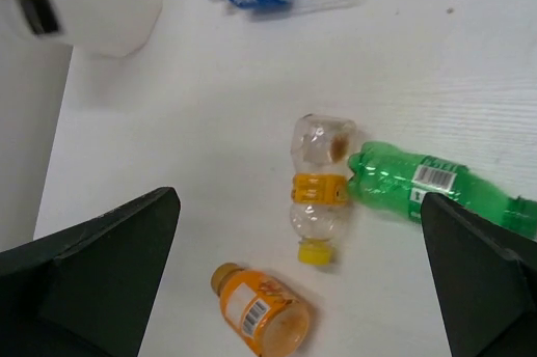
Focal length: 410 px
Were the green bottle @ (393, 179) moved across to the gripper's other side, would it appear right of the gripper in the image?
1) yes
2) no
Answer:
2
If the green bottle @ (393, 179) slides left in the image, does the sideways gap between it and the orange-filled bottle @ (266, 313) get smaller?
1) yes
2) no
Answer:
1
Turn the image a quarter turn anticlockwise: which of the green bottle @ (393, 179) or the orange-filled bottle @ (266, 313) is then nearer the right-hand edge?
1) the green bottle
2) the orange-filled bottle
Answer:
2
